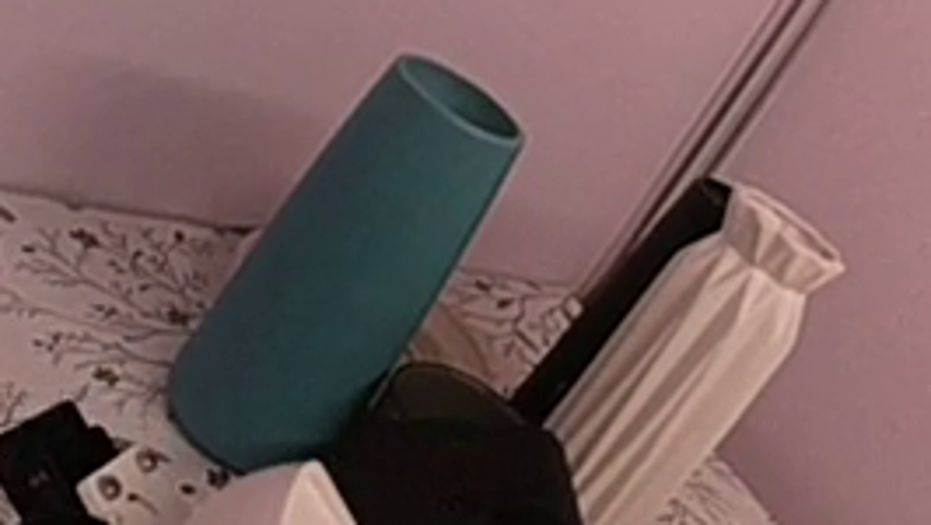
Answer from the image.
The actual length of the teal cylindrical vase is close to 222mm.
The z-distance from the camera to the teal cylindrical vase is 543mm.
To grasp the teal cylindrical vase, the gripper must open about 83mm.
